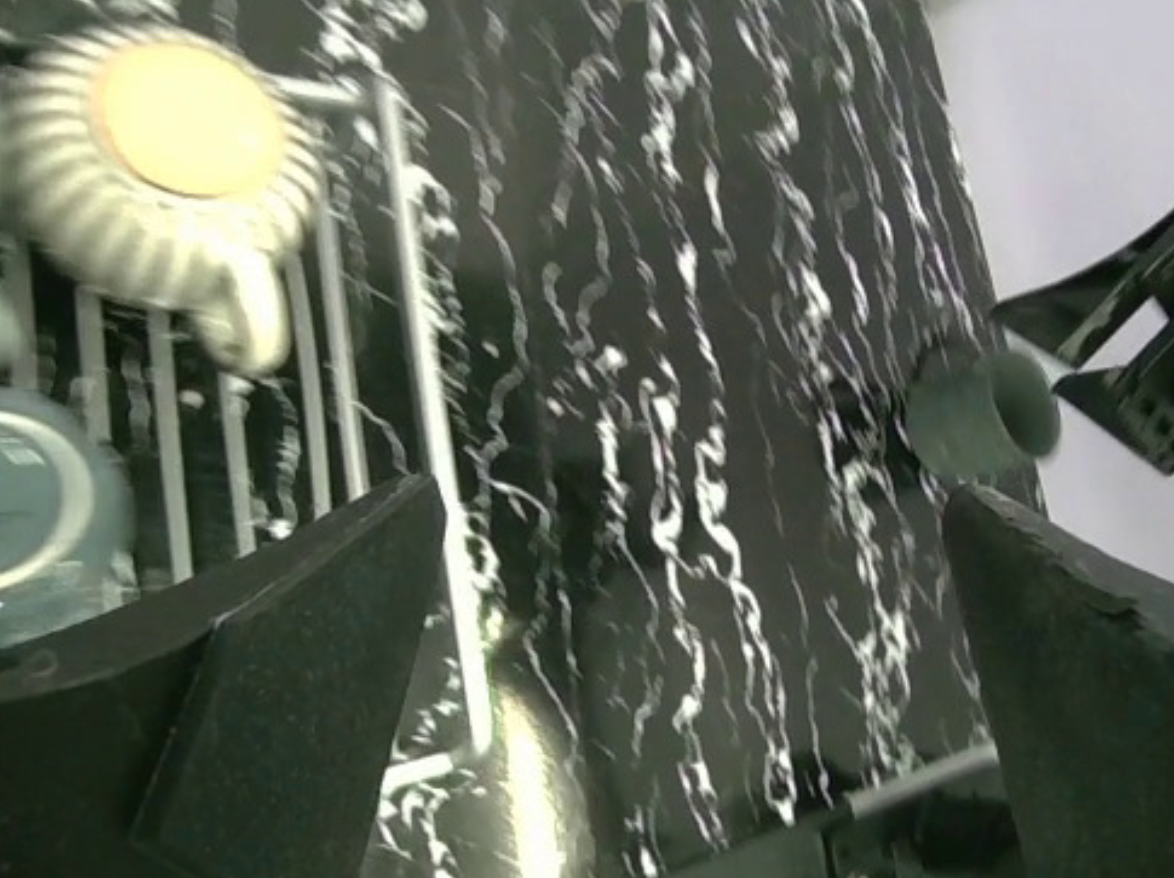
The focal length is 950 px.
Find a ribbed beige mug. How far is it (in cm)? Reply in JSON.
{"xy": [165, 170], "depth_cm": 31.7}
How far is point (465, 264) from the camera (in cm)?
52.7
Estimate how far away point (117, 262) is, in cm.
32.2
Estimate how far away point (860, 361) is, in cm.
73.3
